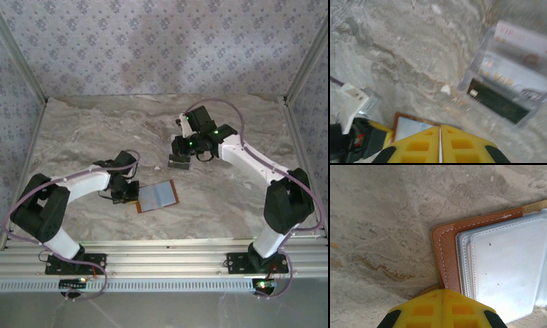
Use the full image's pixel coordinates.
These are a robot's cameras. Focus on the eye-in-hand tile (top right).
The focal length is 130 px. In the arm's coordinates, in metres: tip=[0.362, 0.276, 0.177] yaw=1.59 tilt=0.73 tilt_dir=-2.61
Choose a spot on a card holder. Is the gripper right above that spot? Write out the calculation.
Card holder: pixel (491, 98)
Going straight down, the gripper lands at: (475, 115)
Gap right in the image ≈ 0.031 m
Gap up in the image ≈ 0.026 m
Image right, in the arm's axes = (cos(yaw), sin(yaw)) = (cos(1.59), sin(1.59)) = (-0.019, 1.000)
Image up, in the arm's axes = (-sin(yaw), cos(yaw)) = (-1.000, -0.019)
Move = gap right * image right + gap up * image up = 0.031 * (-0.019, 1.000) + 0.026 * (-1.000, -0.019) = (-0.027, 0.031) m
Goal = tip + move = (0.362, 0.276) + (-0.027, 0.031) = (0.335, 0.307) m
Distance to move = sqrt((-0.027)^2 + 0.031^2) = 0.041 m
Lined up (within 0.02 m)? 0.041 >= 0.02, so no
